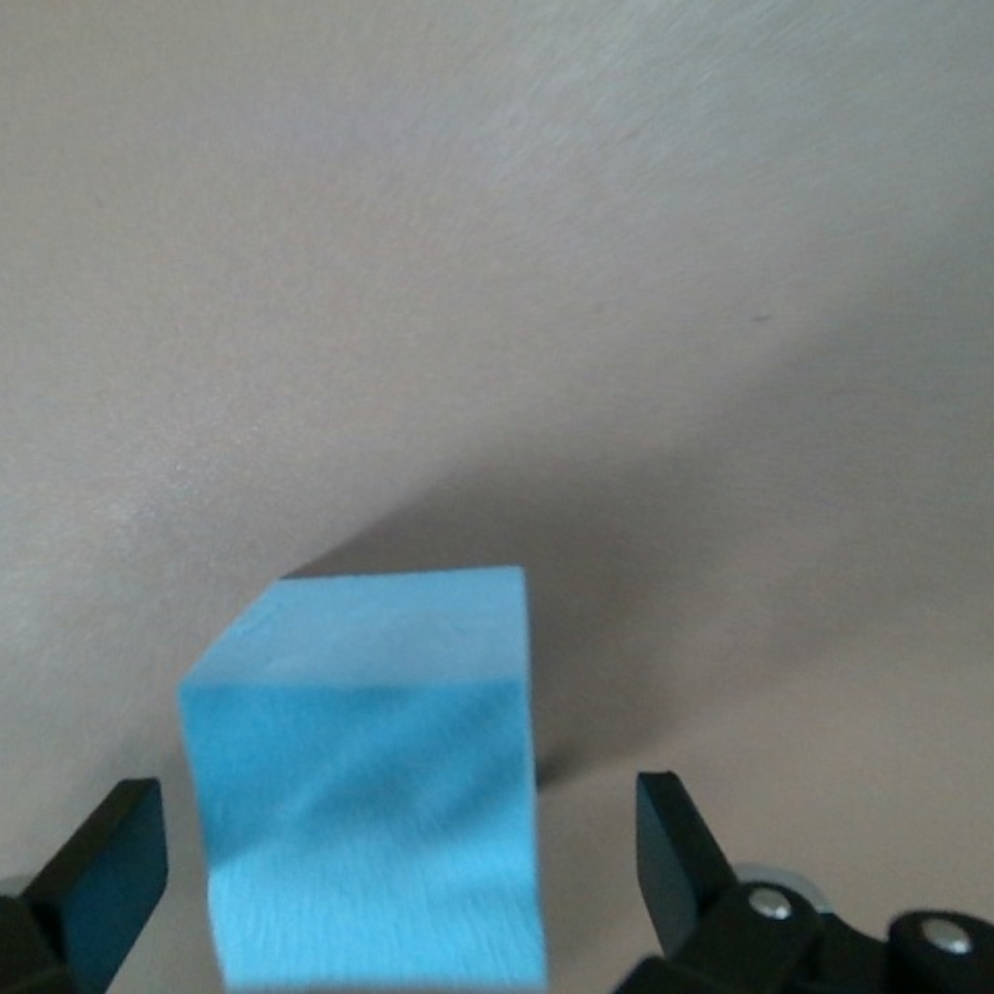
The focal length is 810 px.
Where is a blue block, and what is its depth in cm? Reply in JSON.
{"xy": [355, 714], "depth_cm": 12.6}
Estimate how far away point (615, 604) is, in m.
0.181
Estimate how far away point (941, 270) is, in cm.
16.1
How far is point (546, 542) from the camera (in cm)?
18.0
